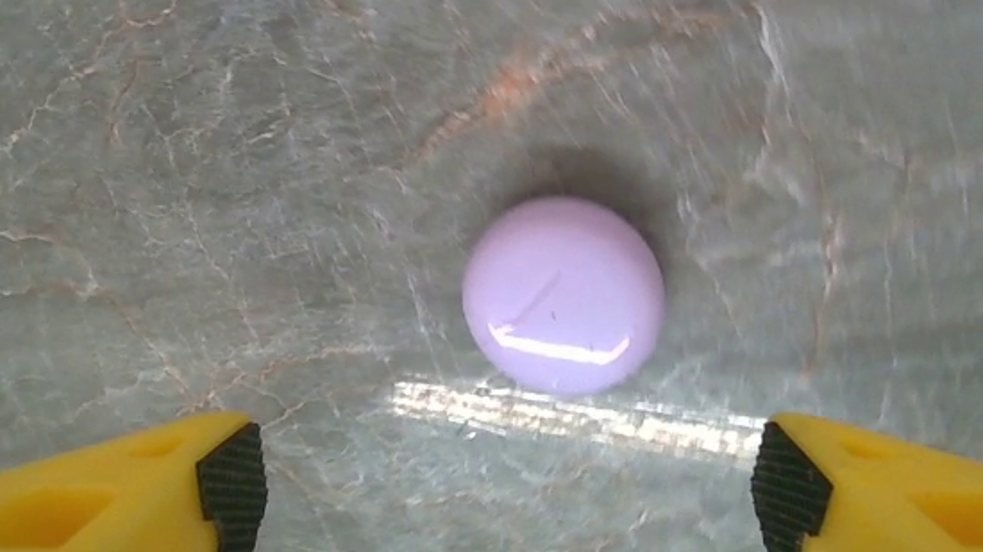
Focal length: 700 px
Tell me how much farther the gripper must advance to line up with the round pale purple charging case at pixel (563, 290). [inches] -> 2.6 inches in the pointing direction.
Quick one: is the round pale purple charging case at pixel (563, 290) leftward of the tool tip? Reply YES or NO. -> NO.
